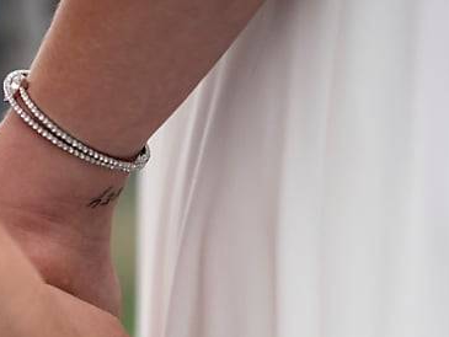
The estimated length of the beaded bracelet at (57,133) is 6 centimeters.
